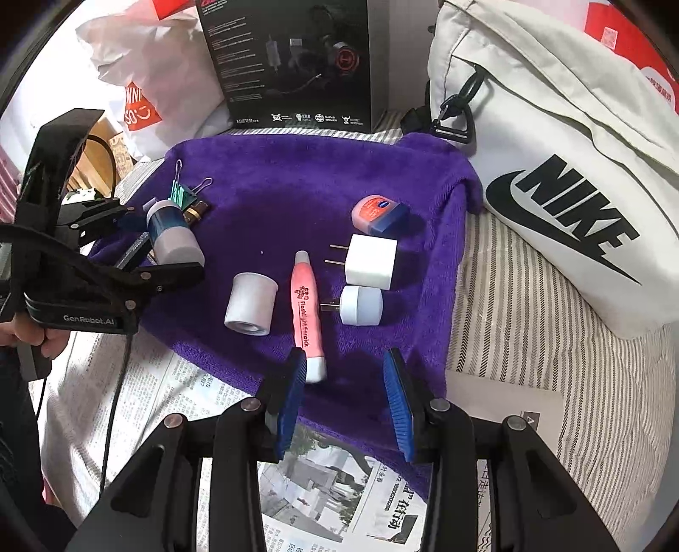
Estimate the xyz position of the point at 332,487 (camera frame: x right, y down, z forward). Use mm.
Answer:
(-7, 113, 117)

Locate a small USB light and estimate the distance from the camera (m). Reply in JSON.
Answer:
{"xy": [361, 306], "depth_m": 0.142}

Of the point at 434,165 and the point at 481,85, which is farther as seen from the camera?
the point at 434,165

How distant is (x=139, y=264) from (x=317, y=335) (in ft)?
0.672

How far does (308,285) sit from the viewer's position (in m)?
0.161

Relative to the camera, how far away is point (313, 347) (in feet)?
0.468

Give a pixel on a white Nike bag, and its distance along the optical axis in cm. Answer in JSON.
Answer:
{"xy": [552, 170], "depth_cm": 11.7}

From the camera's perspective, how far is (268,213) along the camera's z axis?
0.211m

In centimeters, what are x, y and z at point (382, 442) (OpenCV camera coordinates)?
(1.6, 6.7, 9.9)

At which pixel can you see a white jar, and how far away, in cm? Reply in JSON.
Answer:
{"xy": [251, 306], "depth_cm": 14.3}

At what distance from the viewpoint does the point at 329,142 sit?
209mm

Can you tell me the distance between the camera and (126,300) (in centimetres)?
10.6

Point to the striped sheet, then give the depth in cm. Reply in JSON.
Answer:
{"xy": [531, 319], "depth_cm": 15.6}

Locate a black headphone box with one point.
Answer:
(293,64)

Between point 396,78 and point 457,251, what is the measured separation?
0.950 ft

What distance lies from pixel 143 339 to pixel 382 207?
0.727 ft

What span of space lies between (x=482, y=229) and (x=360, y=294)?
131 mm

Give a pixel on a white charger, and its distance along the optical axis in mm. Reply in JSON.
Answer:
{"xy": [371, 261], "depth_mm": 151}

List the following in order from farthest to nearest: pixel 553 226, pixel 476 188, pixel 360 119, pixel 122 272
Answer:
pixel 360 119 → pixel 476 188 → pixel 553 226 → pixel 122 272

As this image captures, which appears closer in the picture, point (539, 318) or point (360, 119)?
point (539, 318)

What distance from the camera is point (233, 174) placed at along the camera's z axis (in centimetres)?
24.6

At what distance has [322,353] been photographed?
0.144 m

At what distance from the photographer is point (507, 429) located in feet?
0.200
